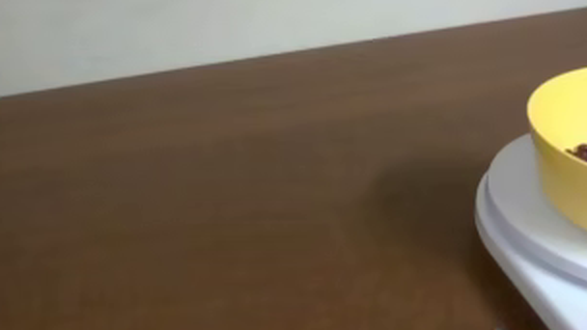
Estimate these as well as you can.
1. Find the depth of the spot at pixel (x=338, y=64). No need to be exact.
24 inches
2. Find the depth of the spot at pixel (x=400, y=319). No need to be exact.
13 inches
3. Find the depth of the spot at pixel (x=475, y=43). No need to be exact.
25 inches
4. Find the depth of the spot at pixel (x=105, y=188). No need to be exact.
17 inches
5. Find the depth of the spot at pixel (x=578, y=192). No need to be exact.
12 inches
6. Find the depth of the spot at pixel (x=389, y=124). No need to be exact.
20 inches
